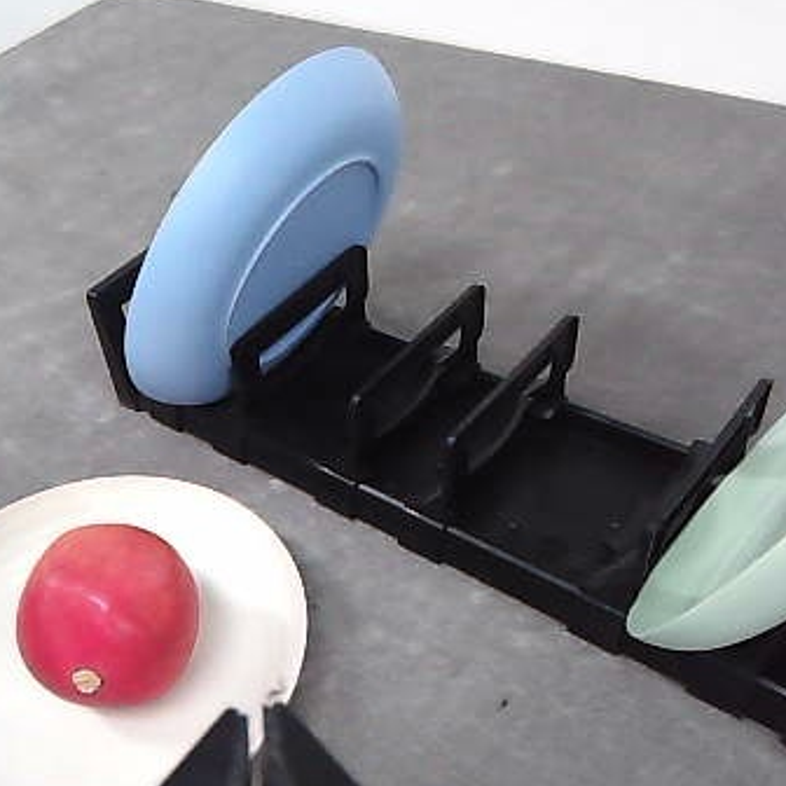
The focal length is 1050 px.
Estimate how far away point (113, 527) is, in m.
0.456
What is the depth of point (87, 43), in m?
1.028
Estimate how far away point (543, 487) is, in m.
0.520
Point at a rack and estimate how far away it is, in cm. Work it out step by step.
Position in the image: (508, 483)
Edges: (442, 563), (569, 315)
Span in pixels = sqrt((569 - 442)^2 + (563 - 315)^2) = 279 px
Real span: about 13.2 cm
Distance from the camera = focal length * real span / span in pixels = 1050 * 13.2 / 279 = 49.7 cm
